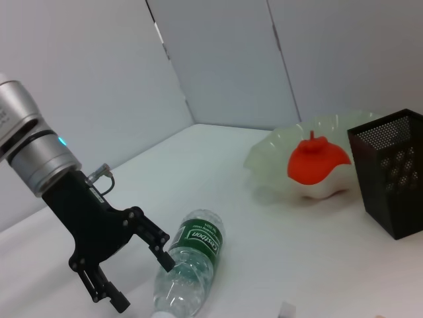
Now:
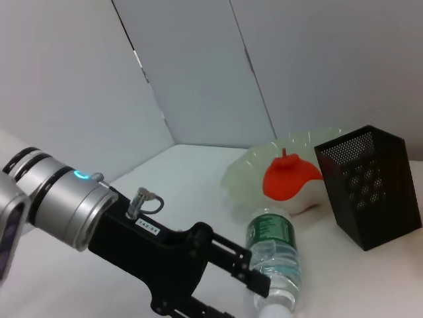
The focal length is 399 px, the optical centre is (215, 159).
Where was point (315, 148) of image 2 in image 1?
[348, 131]
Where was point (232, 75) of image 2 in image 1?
[258, 53]
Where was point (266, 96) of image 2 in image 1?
[292, 76]
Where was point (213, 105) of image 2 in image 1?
[236, 84]
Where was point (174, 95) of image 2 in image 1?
[196, 73]
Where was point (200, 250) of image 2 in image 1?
moved
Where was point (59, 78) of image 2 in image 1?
[81, 52]
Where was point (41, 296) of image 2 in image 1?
[62, 269]
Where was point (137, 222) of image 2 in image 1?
moved
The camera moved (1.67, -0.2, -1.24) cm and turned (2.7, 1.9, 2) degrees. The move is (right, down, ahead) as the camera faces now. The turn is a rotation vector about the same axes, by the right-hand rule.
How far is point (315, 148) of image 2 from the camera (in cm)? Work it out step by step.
Same point in image 1: (348, 131)
Lens distortion: small
Without the rotation = (348, 131) rotated by (-2.7, -1.9, -2) degrees = (332, 146)
Disparity in x = 332 - 315 = 17 px
Pixels from centre = 332 - 215 = 117 px
Depth = (focal length · move right - pixels from centre · move ahead) / disparity = (399 · 1.67 - 117 · (-1.24)) / 17 = (666.33 - (-145.08)) / 17 = 811.41 / 17 = 47.7 cm
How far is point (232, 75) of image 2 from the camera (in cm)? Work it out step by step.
Same point in image 1: (258, 53)
Lens distortion: small
Without the rotation = (258, 53) rotated by (-2.7, -1.9, -2) degrees = (241, 72)
Disparity in x = 241 - 232 = 9 px, too small to triangulate
Depth by eye ≈ 80.7 cm
